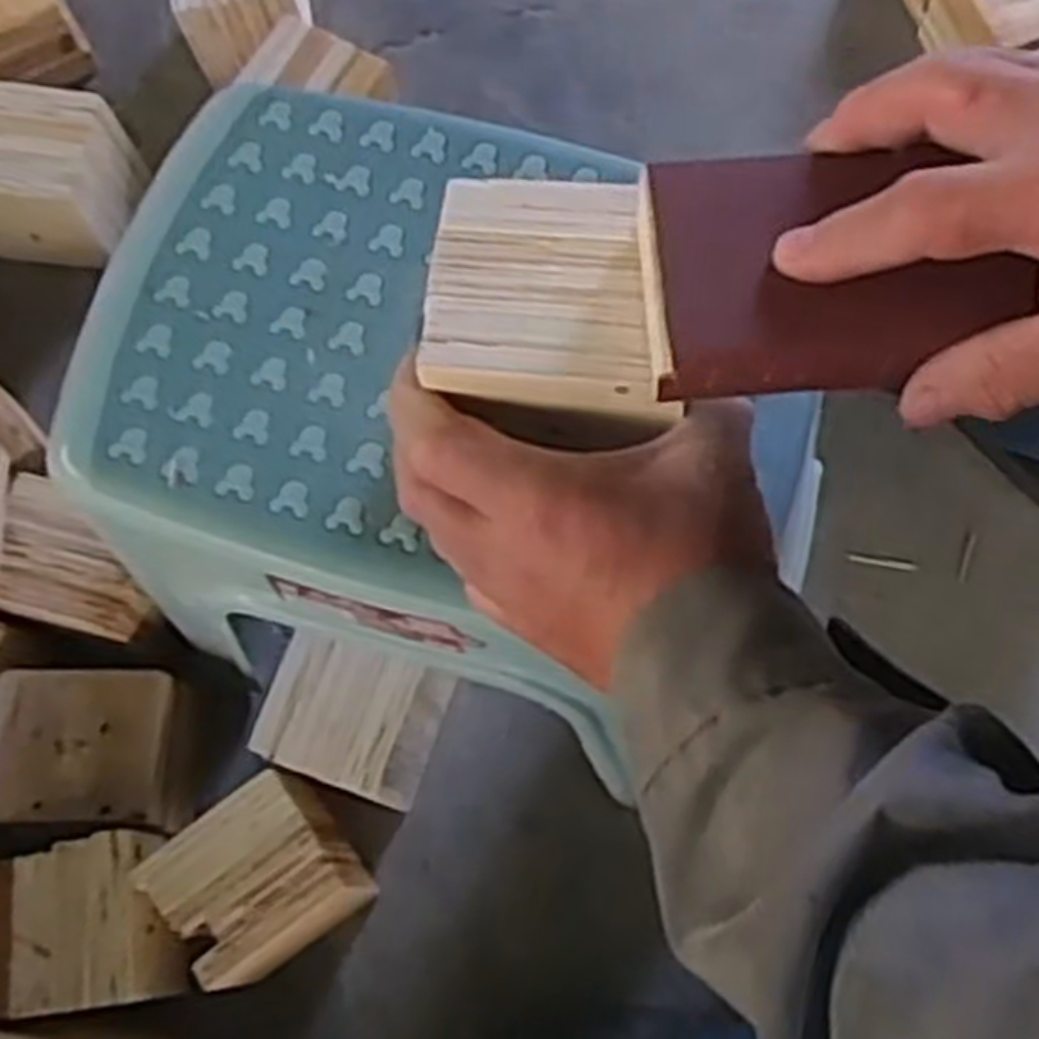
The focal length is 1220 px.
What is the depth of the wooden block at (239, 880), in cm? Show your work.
Opposite edges: (170, 930), (331, 816)
Real size ≈ 11.3 cm
Apparent size = √((331 − 170)² + (930 − 816)²) = 197 px
Distance from the camera = focal length × real size ÷ apparent size = 1220 × 11.3 ÷ 197 = 70.0 cm
